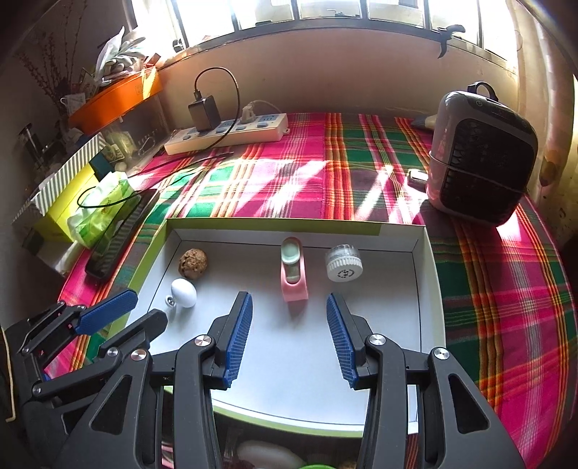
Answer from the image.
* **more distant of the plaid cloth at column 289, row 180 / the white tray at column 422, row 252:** The plaid cloth.
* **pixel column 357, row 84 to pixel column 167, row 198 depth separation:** 8 cm.
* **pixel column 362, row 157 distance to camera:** 28 cm.
